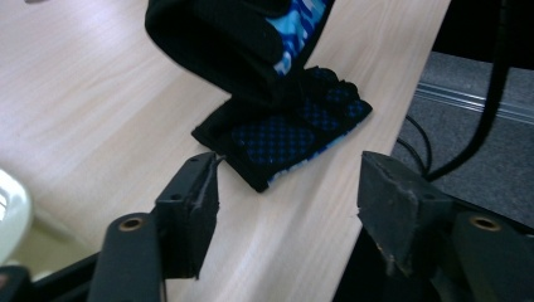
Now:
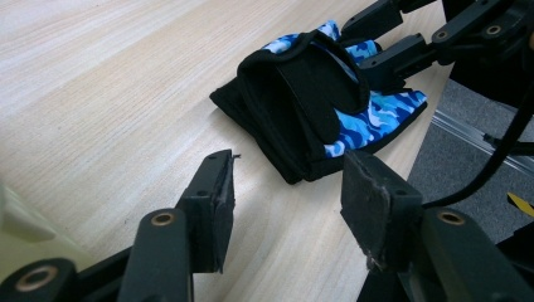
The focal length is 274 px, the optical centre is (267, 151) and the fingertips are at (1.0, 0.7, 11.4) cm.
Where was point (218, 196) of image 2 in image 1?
[193, 200]
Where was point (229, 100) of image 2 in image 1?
[205, 135]
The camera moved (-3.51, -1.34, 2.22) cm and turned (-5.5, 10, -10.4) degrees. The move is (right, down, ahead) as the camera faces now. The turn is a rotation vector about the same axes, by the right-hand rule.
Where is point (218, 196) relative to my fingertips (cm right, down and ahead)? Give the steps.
Same point in image 1: (193, 200)
Lens distortion: small
With the camera's turn undone = (193, 200) rotated by (5.5, -10, 10.4) degrees = (134, 156)
Disparity in x = 134 - 218 = -84 px
Pixels from centre = 134 - 267 = -133 px
Depth = (focal length · move right - pixels from centre · move ahead) / disparity = (274 · (-3.51) - (-133) · 2.22) / (-84) = (-961.74 - (-295.26)) / (-84) = -666.48 / (-84) = 7.9 cm
Right of the camera = (x - centre x) · depth / focal length = (218 - 267) · 7.9 / 274 = -1.4 cm
Down from the camera = (y - centre y) · depth / focal length = (196 - 151) · 7.9 / 274 = 1.3 cm
Offset = (right, down, depth) - fingertips = (-1.4, 1.3, 7.9) - (1.0, 0.7, 11.4) = (-2.4, 0.6, -3.5) cm
Would the fingertips close on that exact spot? maybe
